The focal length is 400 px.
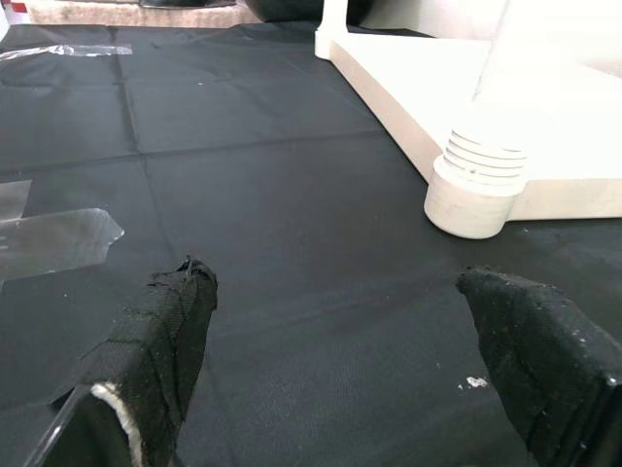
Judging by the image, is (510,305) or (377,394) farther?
(377,394)

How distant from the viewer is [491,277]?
0.092m

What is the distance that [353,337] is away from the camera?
0.629 ft

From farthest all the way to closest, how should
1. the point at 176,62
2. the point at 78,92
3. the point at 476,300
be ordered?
1. the point at 176,62
2. the point at 78,92
3. the point at 476,300

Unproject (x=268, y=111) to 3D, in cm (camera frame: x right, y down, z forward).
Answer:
(-4.8, -13.6, 42.4)

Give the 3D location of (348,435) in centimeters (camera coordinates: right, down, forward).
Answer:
(1.4, 7.9, 15.5)

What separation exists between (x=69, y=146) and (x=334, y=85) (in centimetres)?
32.3

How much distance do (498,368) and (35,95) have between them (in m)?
0.506

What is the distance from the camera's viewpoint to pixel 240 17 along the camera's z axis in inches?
39.50

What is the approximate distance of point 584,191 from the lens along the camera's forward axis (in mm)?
282

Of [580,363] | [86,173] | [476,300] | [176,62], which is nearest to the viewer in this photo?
[580,363]

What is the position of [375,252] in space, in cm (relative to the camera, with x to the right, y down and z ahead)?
(3.9, 1.0, 24.5)

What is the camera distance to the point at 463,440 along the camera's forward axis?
157 mm

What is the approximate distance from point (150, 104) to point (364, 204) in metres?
0.275

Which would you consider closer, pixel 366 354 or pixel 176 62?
pixel 366 354

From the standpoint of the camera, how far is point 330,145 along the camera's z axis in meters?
0.367

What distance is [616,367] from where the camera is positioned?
6.1 cm

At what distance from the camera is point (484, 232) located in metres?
0.261

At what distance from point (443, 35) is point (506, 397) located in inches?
38.16

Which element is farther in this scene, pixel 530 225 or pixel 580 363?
pixel 530 225

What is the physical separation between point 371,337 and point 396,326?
0.59 inches

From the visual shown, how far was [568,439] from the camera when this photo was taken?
6.7 cm
